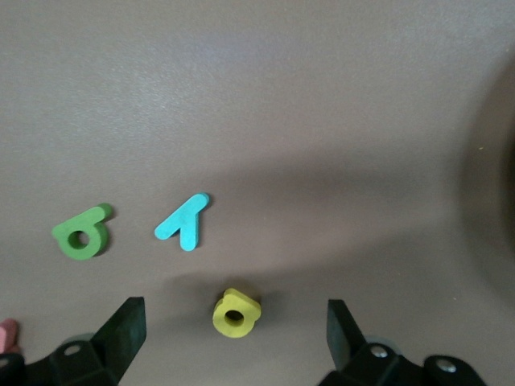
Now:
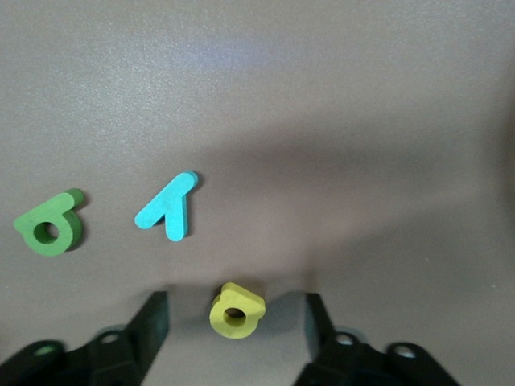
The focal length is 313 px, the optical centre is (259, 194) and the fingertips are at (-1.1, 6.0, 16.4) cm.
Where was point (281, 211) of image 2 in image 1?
[277, 229]
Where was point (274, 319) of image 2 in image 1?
[268, 321]
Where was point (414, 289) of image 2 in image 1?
[389, 298]
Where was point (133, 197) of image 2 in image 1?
[154, 212]
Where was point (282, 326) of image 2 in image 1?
[275, 328]
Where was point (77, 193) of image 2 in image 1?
[107, 207]
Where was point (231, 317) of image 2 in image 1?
[231, 318]
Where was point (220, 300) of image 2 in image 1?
[222, 303]
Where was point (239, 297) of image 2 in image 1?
[239, 301]
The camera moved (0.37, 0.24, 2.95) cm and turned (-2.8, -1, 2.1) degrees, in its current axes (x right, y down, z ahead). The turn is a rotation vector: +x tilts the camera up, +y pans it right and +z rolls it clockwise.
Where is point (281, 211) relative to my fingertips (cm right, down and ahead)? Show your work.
Match in image 1: (277, 229)
Lens distortion: small
Without the rotation = (277, 229) rotated by (2.8, 1, -2.1) degrees = (283, 213)
Shift in x = 283 - 281 = 2 px, too small to triangulate
Depth by eye ≈ 15.0 cm
Right of the camera = (x - centre x) · depth / focal length = (281 - 259) · 15.0 / 313 = 1.1 cm
Down from the camera = (y - centre y) · depth / focal length = (211 - 194) · 15.0 / 313 = 0.8 cm
Offset = (right, down, depth) - fingertips = (1.1, 0.8, 15.0) - (-1.1, 6.0, 16.4) = (2.2, -5.2, -1.4) cm
Would closing now pinch that exact spot? no
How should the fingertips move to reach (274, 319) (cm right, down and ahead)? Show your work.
Match in image 1: (268, 321)
Lens distortion: small
Without the rotation = (268, 321) rotated by (2.8, 1, -2.1) degrees = (278, 303)
Shift in y = 303 - 319 = -16 px
Pixels from centre = 303 - 194 = 109 px
Depth = (focal length · move down - pixels from centre · move ahead) / shift = (313 · 0.24 - 109 · 2.95) / (-16) = (75.12 - 321.55) / (-16) = -246.43 / (-16) = 15.4 cm
Right of the camera = (x - centre x) · depth / focal length = (274 - 259) · 15.4 / 313 = 0.7 cm
Down from the camera = (y - centre y) · depth / focal length = (319 - 194) · 15.4 / 313 = 6.2 cm
Offset = (right, down, depth) - fingertips = (0.7, 6.2, 15.4) - (-1.1, 6.0, 16.4) = (1.8, 0.2, -1.0) cm
Would closing now pinch that exact spot? yes
